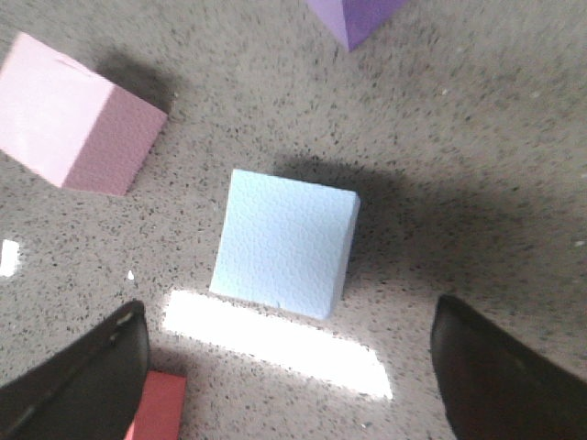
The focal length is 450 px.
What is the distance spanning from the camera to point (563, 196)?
0.243 m

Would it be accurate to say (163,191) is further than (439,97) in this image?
Yes

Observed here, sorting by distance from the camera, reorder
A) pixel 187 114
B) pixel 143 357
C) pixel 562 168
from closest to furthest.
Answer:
pixel 143 357, pixel 562 168, pixel 187 114

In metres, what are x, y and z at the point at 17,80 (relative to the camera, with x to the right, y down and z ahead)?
(-0.142, -0.067, 0.237)

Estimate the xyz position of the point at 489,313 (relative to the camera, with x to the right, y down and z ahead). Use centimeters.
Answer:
(10.8, 5.7, 24.7)

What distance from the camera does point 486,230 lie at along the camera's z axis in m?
0.249

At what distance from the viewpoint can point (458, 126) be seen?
0.254 metres

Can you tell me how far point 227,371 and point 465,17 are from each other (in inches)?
9.69

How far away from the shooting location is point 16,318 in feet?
0.981

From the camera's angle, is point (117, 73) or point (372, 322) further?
point (117, 73)

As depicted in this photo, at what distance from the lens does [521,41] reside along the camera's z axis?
25.0cm

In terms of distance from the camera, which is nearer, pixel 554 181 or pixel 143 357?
pixel 143 357

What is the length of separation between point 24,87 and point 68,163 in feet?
0.157

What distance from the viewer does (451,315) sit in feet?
0.344

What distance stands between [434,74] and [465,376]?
7.85 inches

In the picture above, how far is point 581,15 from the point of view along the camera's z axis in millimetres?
245

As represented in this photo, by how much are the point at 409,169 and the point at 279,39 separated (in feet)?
0.363

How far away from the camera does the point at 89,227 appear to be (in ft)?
0.959

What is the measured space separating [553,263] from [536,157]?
5.8 centimetres

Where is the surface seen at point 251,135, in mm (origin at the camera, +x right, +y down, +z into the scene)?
(-24, -45, 276)

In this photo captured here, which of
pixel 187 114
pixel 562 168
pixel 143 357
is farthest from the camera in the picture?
pixel 187 114

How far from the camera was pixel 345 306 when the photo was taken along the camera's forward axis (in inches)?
10.26

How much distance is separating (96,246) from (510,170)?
25.2 centimetres
